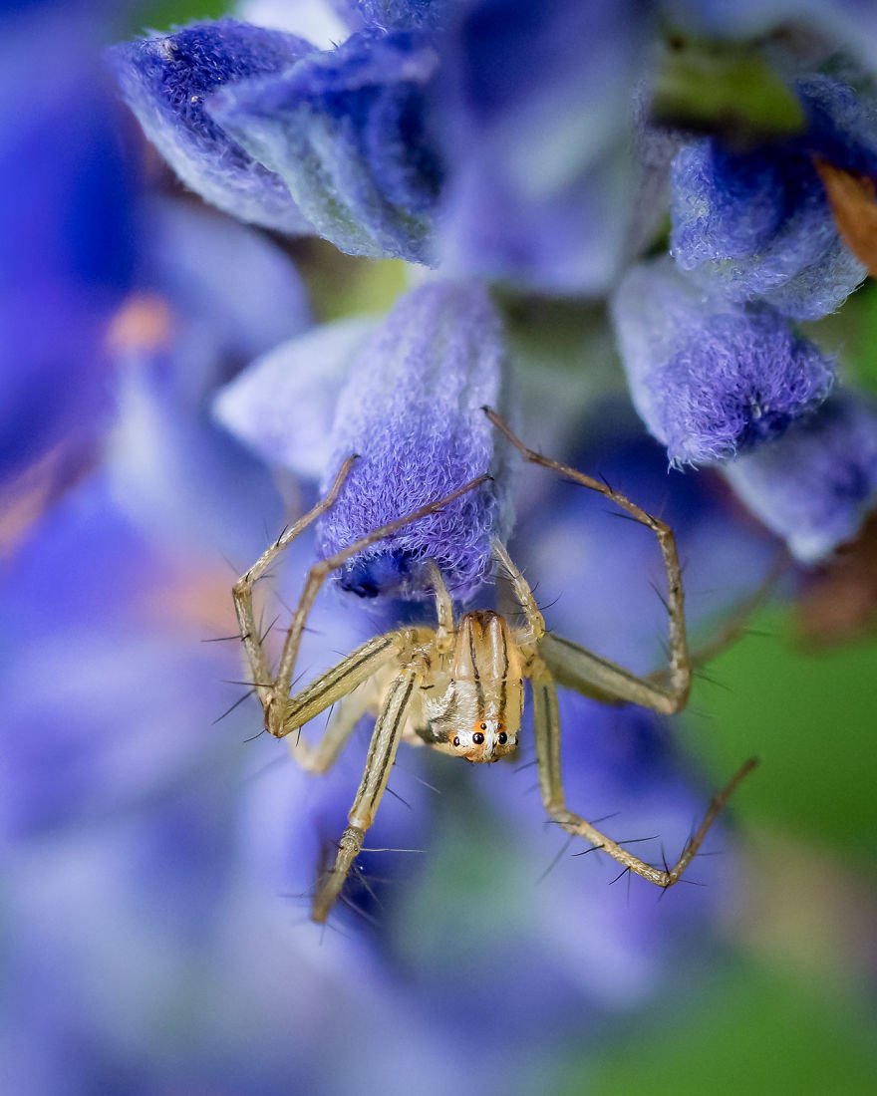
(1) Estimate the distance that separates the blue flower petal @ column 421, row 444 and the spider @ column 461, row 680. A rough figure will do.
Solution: 1 centimeter
